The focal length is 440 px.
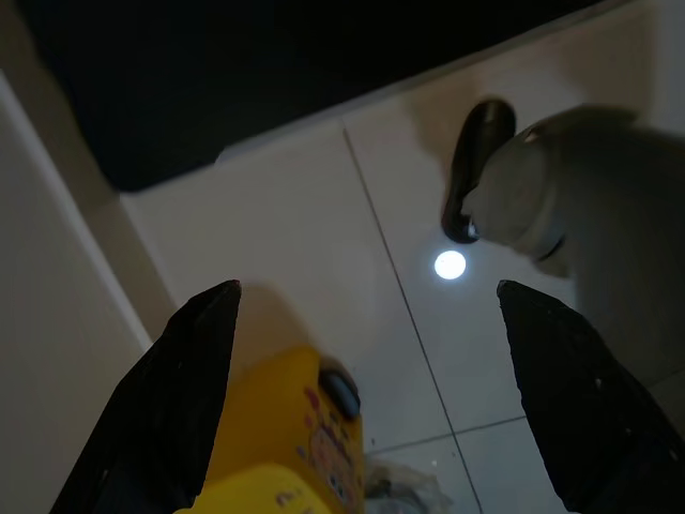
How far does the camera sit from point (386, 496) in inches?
32.42

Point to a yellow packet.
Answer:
(285, 450)

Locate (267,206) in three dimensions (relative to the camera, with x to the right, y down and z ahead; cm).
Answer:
(-11.9, -7.5, 65.7)

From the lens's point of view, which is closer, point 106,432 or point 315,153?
point 106,432

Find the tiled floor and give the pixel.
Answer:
[321,246]

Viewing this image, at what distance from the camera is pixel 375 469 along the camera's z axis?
2.673ft

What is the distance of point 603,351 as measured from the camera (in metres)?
0.078

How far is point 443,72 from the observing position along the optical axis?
1.872ft

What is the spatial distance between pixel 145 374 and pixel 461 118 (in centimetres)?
58.7

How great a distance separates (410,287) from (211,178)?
1.128ft

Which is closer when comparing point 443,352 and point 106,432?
point 106,432

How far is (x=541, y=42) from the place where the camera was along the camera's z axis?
1.779 feet

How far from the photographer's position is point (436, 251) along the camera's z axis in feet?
2.133

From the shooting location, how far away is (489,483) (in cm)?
80.3

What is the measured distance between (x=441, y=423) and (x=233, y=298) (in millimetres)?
731

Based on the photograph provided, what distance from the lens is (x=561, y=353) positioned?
82mm

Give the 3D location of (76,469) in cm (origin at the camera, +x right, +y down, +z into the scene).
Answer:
(-3.8, 3.0, 6.2)

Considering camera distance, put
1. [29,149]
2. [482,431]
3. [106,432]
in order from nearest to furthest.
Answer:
[106,432] < [29,149] < [482,431]
